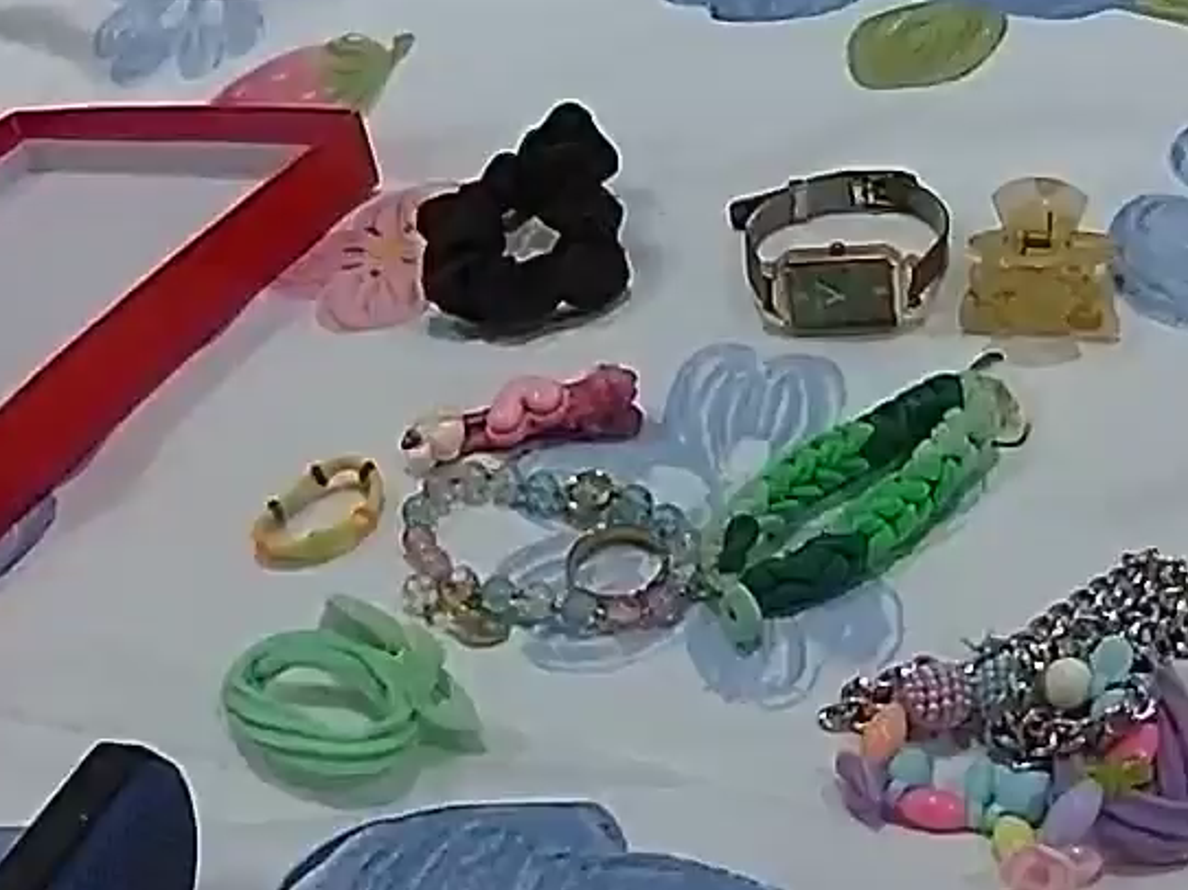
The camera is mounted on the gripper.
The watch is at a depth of three hundred forty-seven millimetres.
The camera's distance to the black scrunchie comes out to three hundred eighty-four millimetres.
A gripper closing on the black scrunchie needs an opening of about fifty-nine millimetres.
